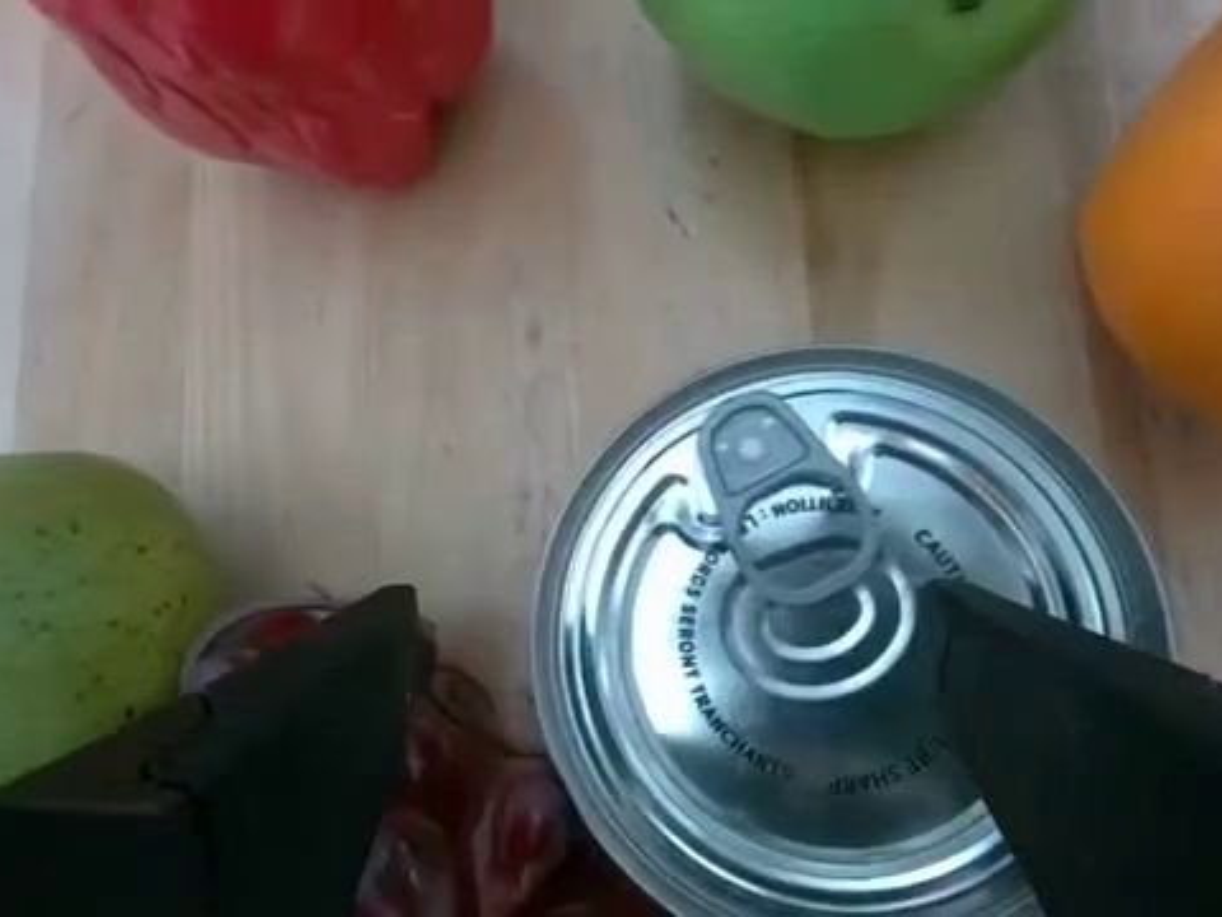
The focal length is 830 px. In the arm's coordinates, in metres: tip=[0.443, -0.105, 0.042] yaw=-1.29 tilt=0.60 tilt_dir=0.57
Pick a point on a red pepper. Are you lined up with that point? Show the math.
Red pepper: at (294, 85)
Going straight down, the gripper lands at: (674, 613)
Offset right in the image: about -0.057 m
Offset up in the image: about 0.082 m
Image right, in the arm's axes = (cos(yaw), sin(yaw)) = (cos(-1.29), sin(-1.29)) = (0.277, -0.961)
Image up, in the arm's axes = (-sin(yaw), cos(yaw)) = (0.961, 0.277)
Move = offset right * image right + offset up * image up = -0.057 * (0.277, -0.961) + 0.082 * (0.961, 0.277) = (0.063, 0.077) m
Goal = tip + move = (0.443, -0.105) + (0.063, 0.077) = (0.506, -0.028) m
Length of the move = sqrt(0.063^2 + 0.077^2) = 0.099 m
Lined up (within 0.02 m)? 0.099 >= 0.02, so no
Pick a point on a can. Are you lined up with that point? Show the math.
Can: at (836, 475)
Going straight down, the gripper lands at: (674, 613)
Offset right in the image: about 0.023 m
Offset up in the image: about 0.018 m
Image right, in the arm's axes = (cos(yaw), sin(yaw)) = (cos(-1.29), sin(-1.29)) = (0.277, -0.961)
Image up, in the arm's axes = (-sin(yaw), cos(yaw)) = (0.961, 0.277)
Move = offset right * image right + offset up * image up = 0.023 * (0.277, -0.961) + 0.018 * (0.961, 0.277) = (0.024, -0.017) m
Goal = tip + move = (0.443, -0.105) + (0.024, -0.017) = (0.467, -0.122) m
Length of the move = sqrt(0.024^2 + (-0.017)^2) = 0.029 m
Lined up (within 0.02 m)? 0.029 >= 0.02, so no
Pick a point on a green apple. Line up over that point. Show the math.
Green apple: at (854, 67)
Going straight down, the gripper lands at: (674, 613)
Offset right in the image: about 0.029 m
Offset up in the image: about 0.077 m
Image right, in the arm's axes = (cos(yaw), sin(yaw)) = (cos(-1.29), sin(-1.29)) = (0.277, -0.961)
Image up, in the arm's axes = (-sin(yaw), cos(yaw)) = (0.961, 0.277)
Move = offset right * image right + offset up * image up = 0.029 * (0.277, -0.961) + 0.077 * (0.961, 0.277) = (0.082, -0.007) m
Goal = tip + move = (0.443, -0.105) + (0.082, -0.007) = (0.525, -0.112) m
Length of the move = sqrt(0.082^2 + (-0.007)^2) = 0.082 m
Lined up already (within 0.02 m)? 0.082 >= 0.02, so no
